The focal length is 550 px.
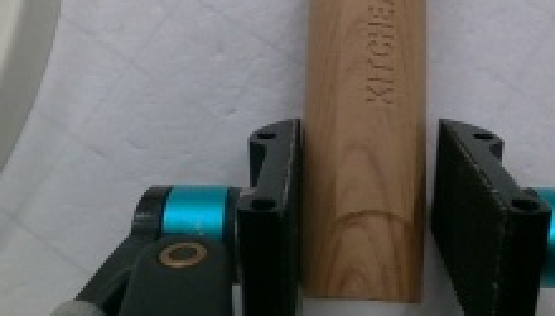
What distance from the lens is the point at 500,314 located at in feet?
0.23

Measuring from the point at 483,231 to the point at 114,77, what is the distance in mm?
83

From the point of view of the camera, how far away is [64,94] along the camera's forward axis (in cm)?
12.0

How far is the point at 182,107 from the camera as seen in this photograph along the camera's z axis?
0.384ft

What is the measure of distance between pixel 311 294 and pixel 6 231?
0.07m

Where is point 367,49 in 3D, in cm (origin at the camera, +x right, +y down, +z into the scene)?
(1.4, -1.7, 8.5)

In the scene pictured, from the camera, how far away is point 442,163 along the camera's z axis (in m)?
0.09

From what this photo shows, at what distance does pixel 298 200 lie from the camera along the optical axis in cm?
8.4

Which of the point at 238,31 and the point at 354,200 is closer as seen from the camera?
the point at 354,200

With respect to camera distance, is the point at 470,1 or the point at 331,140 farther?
the point at 470,1

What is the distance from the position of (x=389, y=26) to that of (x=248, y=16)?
4.3 centimetres

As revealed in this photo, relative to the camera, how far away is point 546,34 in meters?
0.11

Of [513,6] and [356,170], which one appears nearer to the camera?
[356,170]

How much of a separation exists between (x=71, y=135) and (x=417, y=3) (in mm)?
75

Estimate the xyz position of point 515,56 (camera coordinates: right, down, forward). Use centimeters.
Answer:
(5.1, -2.2, 11.3)

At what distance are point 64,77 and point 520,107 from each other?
97 millimetres

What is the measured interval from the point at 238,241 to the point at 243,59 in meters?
0.06

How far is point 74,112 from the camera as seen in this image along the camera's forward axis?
0.390 ft

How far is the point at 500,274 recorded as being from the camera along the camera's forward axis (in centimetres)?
6.7

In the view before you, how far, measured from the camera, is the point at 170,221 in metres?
0.07

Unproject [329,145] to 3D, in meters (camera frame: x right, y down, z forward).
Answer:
(0.008, -0.002, 0.084)
